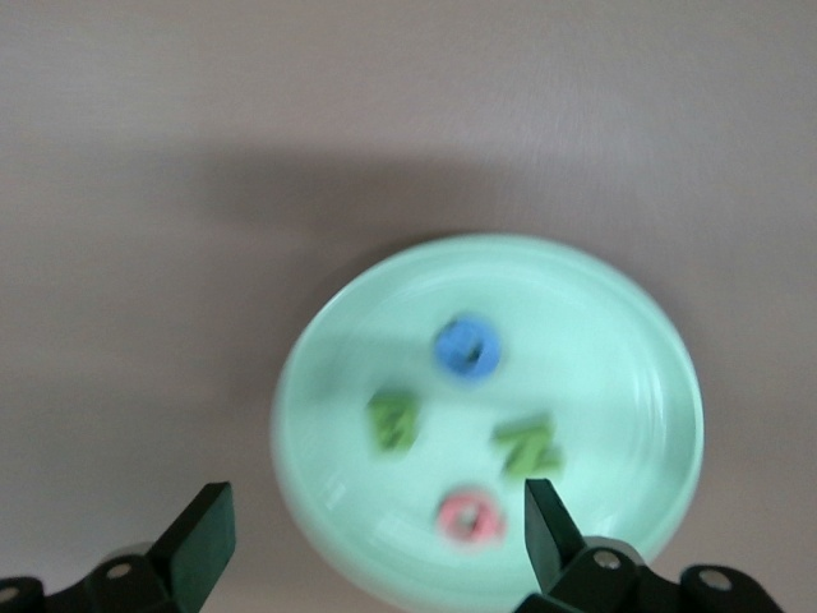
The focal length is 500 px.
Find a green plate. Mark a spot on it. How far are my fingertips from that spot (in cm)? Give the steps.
Where the fingertips would meet: pixel (378, 488), depth ≈ 16.4 cm
Green plate: pixel (594, 369), depth ≈ 24.3 cm
Ahead = object depth - fingertip depth = 24.3 - 16.4 = 7.9 cm
Right of the fingertips ≈ 10.1 cm
Down from the fingertips ≈ -3.0 cm
Total distance = sqrt(ahead^2 + right^2 + down^2) = sqrt(7.9^2 + 10.1^2 + (-3.0)^2) = 13.2 cm
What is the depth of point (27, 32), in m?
0.23
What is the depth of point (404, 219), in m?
0.24
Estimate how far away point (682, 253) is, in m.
0.23
